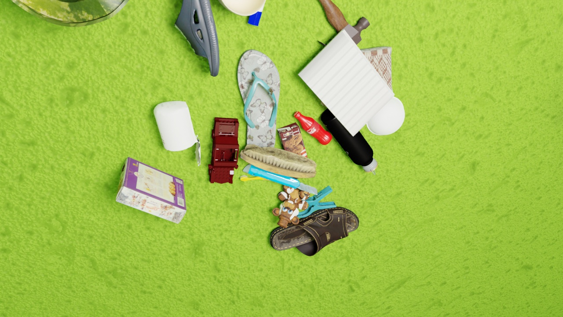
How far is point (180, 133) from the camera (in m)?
0.876
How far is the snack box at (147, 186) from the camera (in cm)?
92.2
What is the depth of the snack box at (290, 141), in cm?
103.5
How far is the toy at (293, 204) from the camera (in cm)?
107.9
